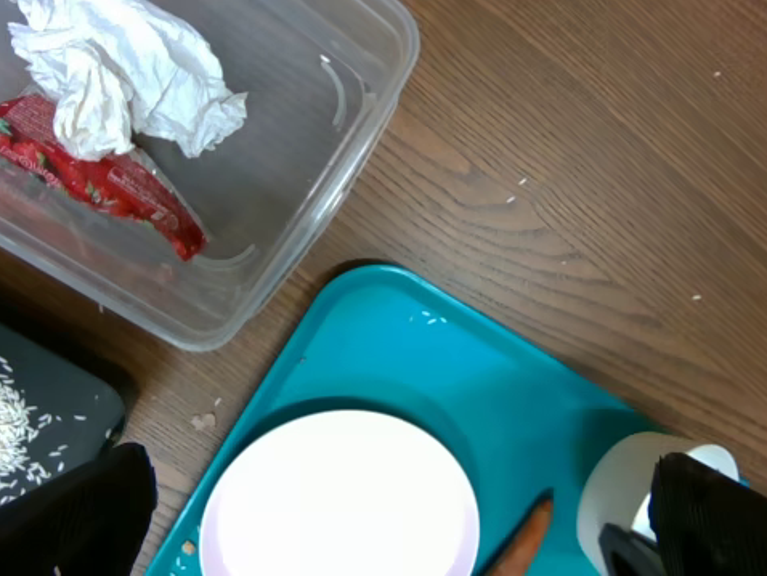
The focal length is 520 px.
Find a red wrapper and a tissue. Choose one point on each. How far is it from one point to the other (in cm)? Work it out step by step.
Red wrapper: pixel (111, 183), depth ≈ 28.7 cm
Tissue: pixel (122, 63), depth ≈ 27.1 cm
Gap across the image ≈ 6.2 cm
Depth gap = 28.7 - 27.1 = 1.6 cm
Total distance = √(gap across the image² + depth gap²) = √(6.2² + 1.6²) = 6.4 cm
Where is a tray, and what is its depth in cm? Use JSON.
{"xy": [393, 352], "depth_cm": 35.8}
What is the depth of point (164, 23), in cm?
27.6
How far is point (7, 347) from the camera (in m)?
0.318
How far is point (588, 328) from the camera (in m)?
0.380
